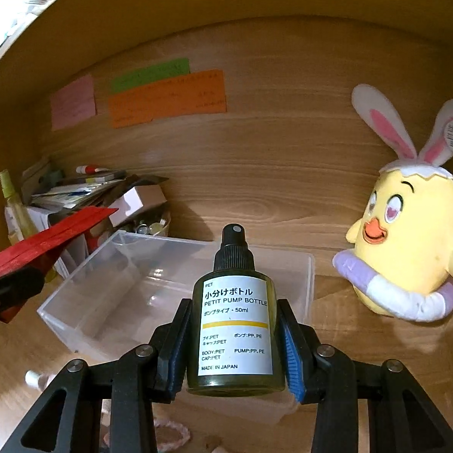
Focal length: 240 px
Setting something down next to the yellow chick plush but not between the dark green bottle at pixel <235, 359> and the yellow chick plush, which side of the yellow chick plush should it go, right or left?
right
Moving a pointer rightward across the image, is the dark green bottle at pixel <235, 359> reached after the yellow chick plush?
no
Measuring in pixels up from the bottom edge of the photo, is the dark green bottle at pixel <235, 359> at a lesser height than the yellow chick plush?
yes
